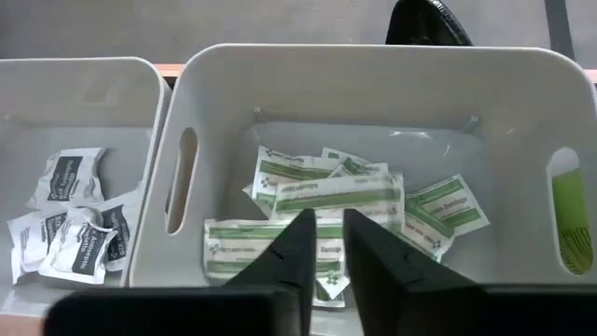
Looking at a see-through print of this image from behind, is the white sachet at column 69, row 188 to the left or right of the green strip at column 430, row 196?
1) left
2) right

2

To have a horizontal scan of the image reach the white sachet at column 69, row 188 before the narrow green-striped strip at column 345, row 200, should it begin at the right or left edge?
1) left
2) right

1

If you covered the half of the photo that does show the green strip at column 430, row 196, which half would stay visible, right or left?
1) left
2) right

1

